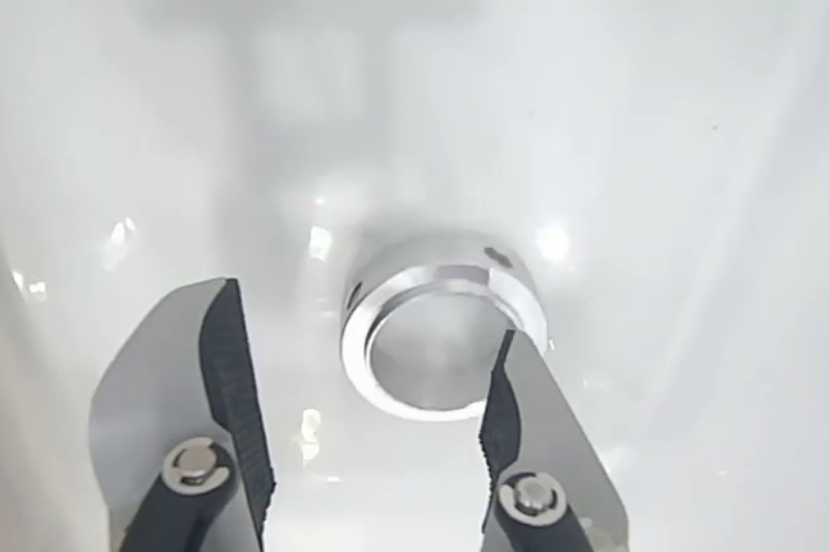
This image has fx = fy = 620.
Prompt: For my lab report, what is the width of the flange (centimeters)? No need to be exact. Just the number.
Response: 5

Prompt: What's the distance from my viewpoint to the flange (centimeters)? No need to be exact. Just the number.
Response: 15

